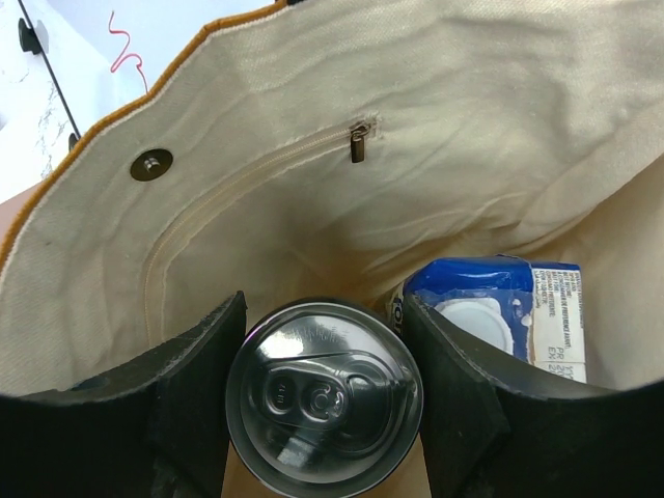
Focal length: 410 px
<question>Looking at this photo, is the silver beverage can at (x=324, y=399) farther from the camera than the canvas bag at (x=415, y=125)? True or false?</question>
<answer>False.</answer>
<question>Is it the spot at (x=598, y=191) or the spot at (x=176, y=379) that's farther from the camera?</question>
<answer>The spot at (x=598, y=191).</answer>
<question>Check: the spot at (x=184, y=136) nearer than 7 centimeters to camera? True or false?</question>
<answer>False.</answer>
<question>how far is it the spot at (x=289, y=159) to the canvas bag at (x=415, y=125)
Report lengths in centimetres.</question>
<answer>Somewhere around 5.4 centimeters.</answer>
